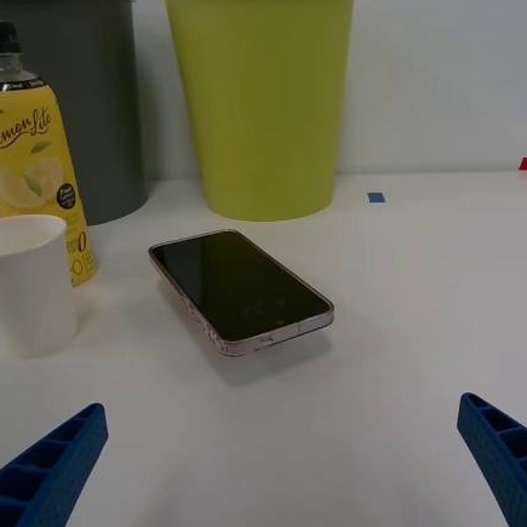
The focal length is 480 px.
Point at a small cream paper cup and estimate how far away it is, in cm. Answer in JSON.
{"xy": [30, 282], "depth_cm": 29.8}
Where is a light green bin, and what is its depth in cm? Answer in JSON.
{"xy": [262, 98], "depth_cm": 47.1}
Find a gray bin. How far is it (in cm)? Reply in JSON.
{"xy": [69, 106], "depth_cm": 47.6}
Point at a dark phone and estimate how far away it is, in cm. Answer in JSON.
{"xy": [240, 288], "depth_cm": 32.5}
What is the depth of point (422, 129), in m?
0.663
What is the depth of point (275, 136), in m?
0.492
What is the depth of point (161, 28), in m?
0.592
